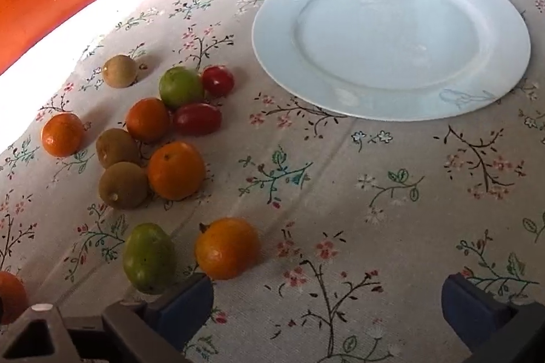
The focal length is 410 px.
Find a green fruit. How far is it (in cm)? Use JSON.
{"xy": [149, 258], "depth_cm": 17.5}
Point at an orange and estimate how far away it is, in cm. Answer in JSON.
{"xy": [227, 248], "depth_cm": 17.4}
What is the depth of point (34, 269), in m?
0.196
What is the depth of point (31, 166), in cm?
24.5
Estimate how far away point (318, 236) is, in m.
0.203
